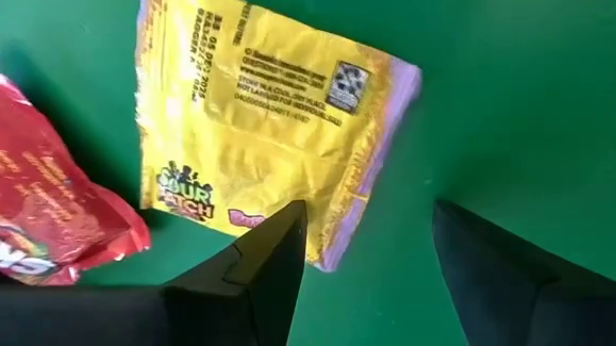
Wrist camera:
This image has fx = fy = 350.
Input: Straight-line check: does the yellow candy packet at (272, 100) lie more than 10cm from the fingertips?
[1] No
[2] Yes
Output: 1
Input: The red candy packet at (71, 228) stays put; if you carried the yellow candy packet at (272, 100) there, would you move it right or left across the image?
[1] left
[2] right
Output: 1
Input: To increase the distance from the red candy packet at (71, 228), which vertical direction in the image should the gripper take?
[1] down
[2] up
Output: 2
